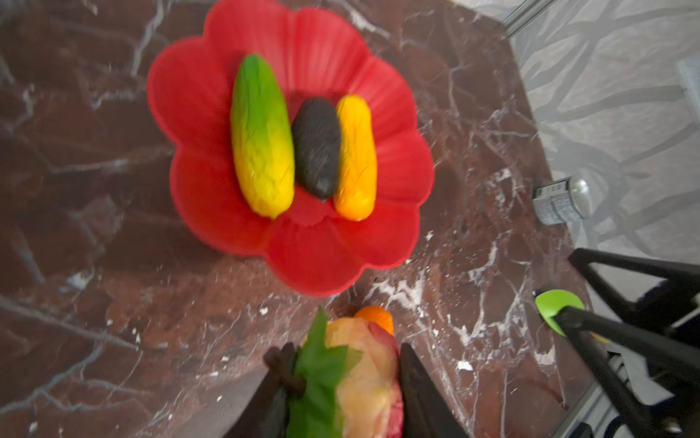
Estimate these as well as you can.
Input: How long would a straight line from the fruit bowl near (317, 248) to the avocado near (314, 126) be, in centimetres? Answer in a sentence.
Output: The straight-line distance between the fruit bowl near (317, 248) and the avocado near (314, 126) is 10.3 centimetres.
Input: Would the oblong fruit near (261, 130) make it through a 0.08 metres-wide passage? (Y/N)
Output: Y
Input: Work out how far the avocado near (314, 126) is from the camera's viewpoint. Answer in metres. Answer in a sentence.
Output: Looking through the camera, the avocado near (314, 126) is about 0.217 metres away.
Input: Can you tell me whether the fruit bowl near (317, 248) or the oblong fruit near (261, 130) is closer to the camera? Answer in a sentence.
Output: Between the fruit bowl near (317, 248) and the oblong fruit near (261, 130), the one more in the foreground is the oblong fruit.
